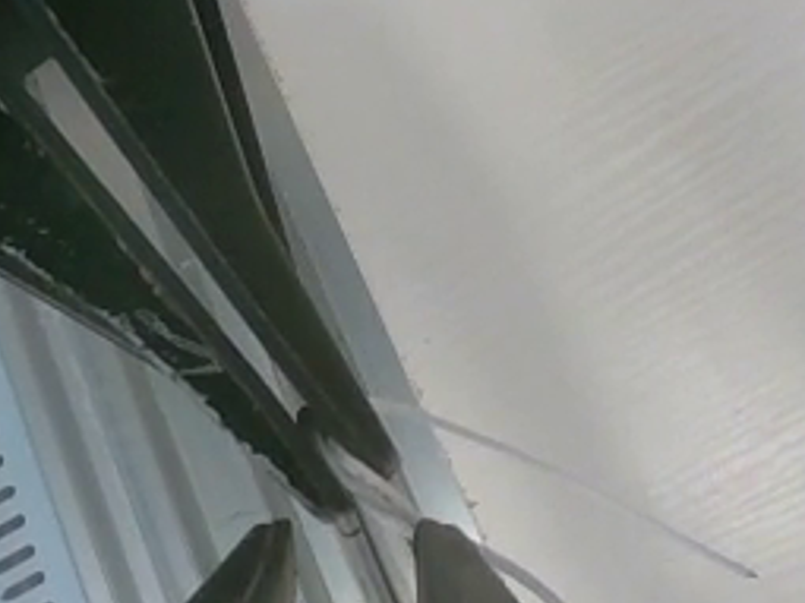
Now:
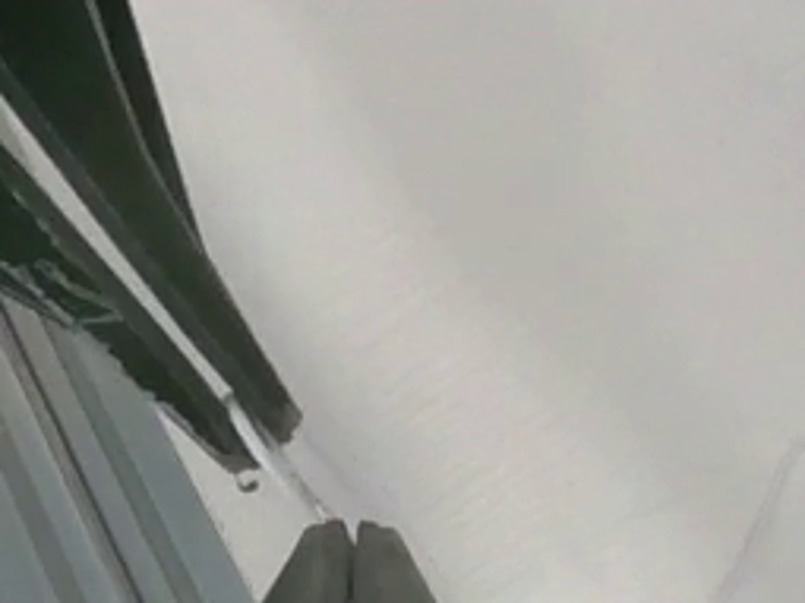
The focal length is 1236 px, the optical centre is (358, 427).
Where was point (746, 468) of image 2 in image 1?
out of view
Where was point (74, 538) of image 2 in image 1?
hidden
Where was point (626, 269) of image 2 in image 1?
out of view
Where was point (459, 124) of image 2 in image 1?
out of view
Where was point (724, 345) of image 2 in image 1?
out of view
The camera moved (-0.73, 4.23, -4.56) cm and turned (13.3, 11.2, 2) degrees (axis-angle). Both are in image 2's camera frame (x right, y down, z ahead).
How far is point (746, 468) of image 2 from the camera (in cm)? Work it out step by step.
Match in image 1: out of view, so can't triangulate
Estimated depth: about 37.5 cm
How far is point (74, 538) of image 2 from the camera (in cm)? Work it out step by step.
Match in image 1: hidden, so can't triangulate
Estimated depth: about 41.2 cm
